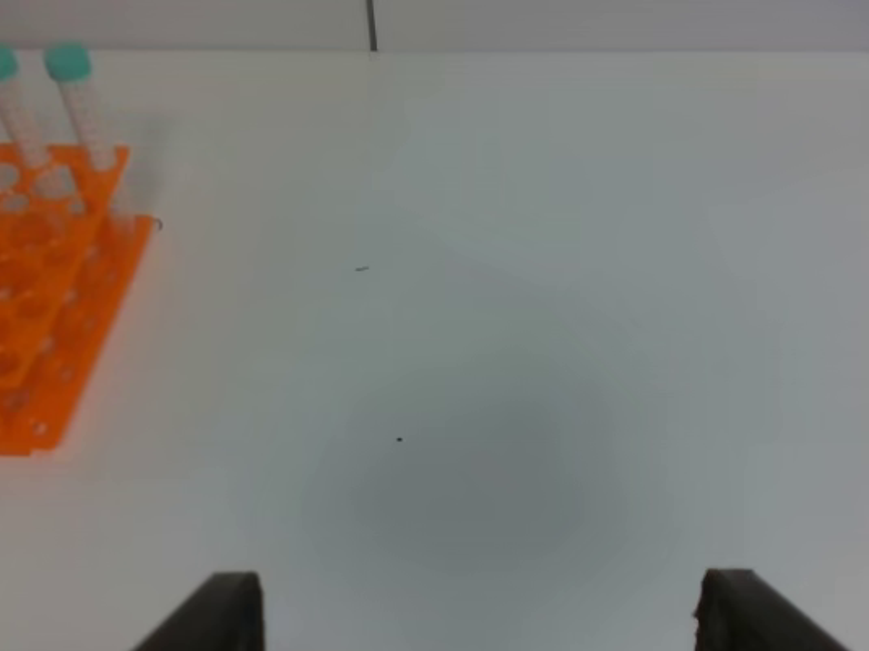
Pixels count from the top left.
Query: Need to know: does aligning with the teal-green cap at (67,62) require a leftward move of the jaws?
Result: Yes.
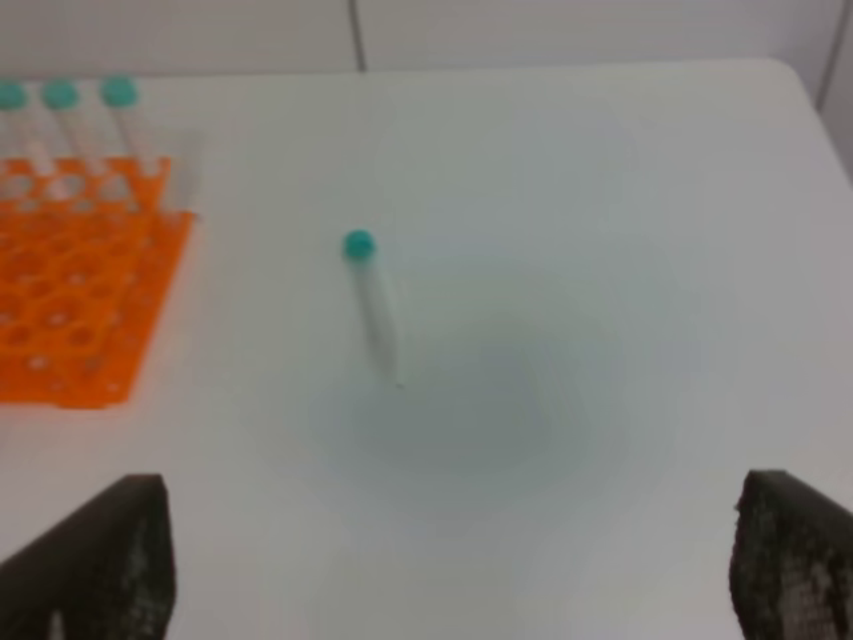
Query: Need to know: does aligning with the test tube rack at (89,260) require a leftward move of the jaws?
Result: Yes.
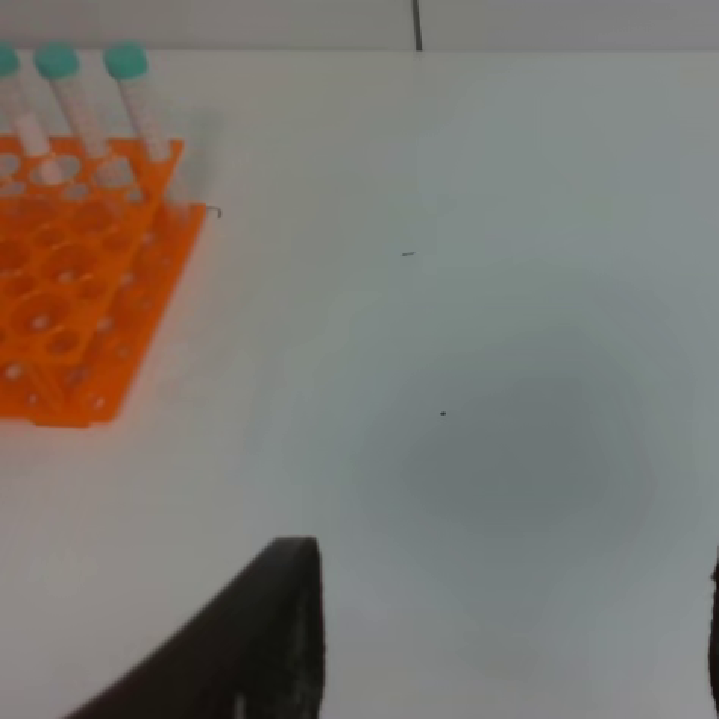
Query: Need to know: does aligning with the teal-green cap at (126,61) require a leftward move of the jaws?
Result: Yes.
